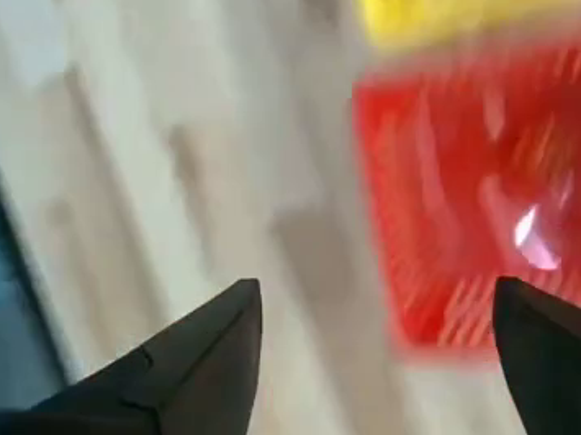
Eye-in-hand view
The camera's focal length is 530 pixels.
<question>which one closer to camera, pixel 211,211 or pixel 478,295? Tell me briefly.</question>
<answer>Pixel 478,295, it seems.</answer>
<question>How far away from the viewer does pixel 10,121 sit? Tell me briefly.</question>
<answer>Estimated at 35.2 cm.</answer>
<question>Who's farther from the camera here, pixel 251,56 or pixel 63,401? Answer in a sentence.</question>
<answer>That's pixel 251,56.</answer>
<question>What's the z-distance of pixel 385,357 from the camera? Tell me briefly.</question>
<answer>About 28.0 cm.</answer>
